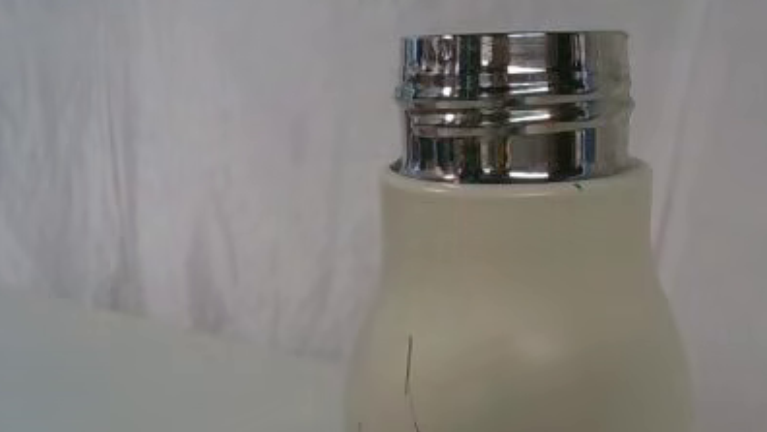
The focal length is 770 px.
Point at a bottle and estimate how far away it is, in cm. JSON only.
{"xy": [518, 403], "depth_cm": 11.8}
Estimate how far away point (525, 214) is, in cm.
11.5
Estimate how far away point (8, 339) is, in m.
0.64
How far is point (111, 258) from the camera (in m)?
0.76
